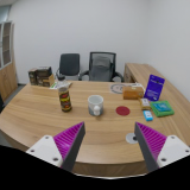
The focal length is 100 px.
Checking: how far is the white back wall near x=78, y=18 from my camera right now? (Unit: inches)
59.1 in
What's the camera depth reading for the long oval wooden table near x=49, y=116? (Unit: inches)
23.2 in
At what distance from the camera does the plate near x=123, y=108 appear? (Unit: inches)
26.1 in
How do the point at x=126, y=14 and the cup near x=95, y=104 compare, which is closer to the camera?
the cup near x=95, y=104
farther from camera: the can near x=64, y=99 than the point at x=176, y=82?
nope
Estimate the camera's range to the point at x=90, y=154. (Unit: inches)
15.9 in
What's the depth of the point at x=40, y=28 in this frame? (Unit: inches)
62.6 in
